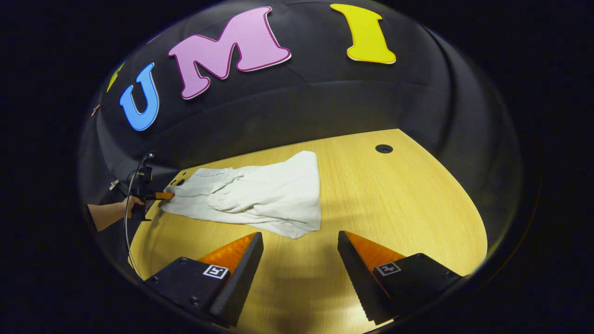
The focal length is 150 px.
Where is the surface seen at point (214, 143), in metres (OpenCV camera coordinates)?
(-0.331, -0.124, 0.510)

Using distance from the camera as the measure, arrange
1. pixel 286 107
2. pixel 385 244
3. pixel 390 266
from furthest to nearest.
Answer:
pixel 286 107 > pixel 385 244 > pixel 390 266

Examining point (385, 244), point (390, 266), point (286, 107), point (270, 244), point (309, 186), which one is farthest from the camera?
point (286, 107)

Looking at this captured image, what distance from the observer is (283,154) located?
50.9cm

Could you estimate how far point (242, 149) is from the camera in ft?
1.790

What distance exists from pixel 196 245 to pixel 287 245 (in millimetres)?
232

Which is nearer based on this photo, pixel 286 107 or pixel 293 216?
pixel 293 216

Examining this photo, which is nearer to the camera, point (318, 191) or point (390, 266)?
point (390, 266)

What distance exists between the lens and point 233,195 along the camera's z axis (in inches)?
13.38

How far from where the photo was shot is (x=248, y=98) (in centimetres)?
38.2

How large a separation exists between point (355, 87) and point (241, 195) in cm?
47.5

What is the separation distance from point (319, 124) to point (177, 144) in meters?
0.603

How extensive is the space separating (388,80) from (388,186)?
0.391 m

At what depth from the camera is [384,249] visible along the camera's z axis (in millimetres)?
92

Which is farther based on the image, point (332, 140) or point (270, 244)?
point (332, 140)

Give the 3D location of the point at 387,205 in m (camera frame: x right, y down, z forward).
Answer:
(0.173, 0.076, 0.243)

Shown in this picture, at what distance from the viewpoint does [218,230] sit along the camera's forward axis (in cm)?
28.4

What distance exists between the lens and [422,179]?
10.11 inches

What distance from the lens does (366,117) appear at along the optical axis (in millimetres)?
446

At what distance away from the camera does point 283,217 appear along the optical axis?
27.0cm

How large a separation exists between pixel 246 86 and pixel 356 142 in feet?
1.312

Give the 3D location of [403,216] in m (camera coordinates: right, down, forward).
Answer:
(0.193, 0.095, 0.209)

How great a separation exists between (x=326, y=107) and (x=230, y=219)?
0.444 m
